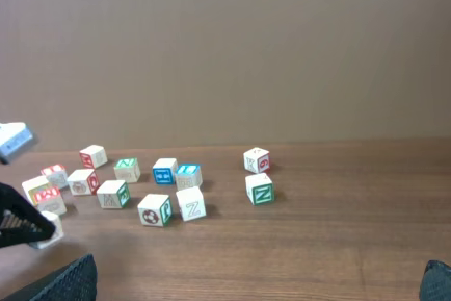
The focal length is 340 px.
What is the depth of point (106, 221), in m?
0.446
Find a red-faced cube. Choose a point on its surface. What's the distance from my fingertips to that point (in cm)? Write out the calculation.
Where the fingertips would meet: at (258, 276), depth: about 9.5 cm
Red-faced cube: at (82, 179), depth: about 50.0 cm
Forward = object depth - fingertip depth = 50.0 - 9.5 = 40.5 cm
Right of the fingertips: about -26.2 cm
Down from the fingertips: about 0.6 cm
Straight-line distance = sqrt(forward^2 + right^2 + down^2) = sqrt(40.5^2 + (-26.2)^2 + 0.6^2) = 48.2 cm
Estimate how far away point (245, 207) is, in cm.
45.2
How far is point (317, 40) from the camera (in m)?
0.554
